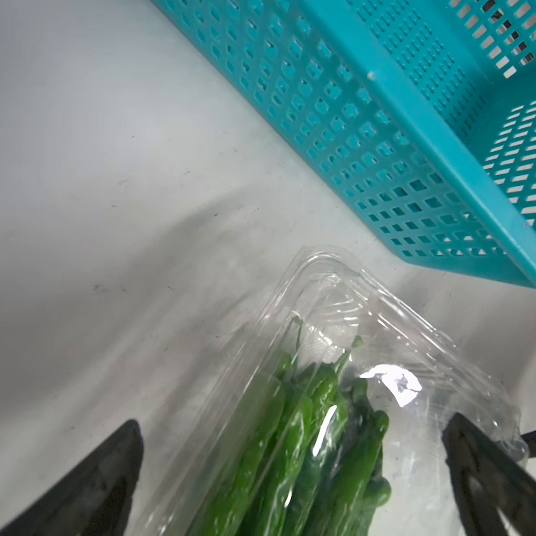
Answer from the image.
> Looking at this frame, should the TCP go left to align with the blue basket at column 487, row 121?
no
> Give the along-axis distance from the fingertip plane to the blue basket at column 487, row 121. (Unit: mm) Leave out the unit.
217
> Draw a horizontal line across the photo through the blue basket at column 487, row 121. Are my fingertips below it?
yes
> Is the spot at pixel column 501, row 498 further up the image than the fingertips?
no
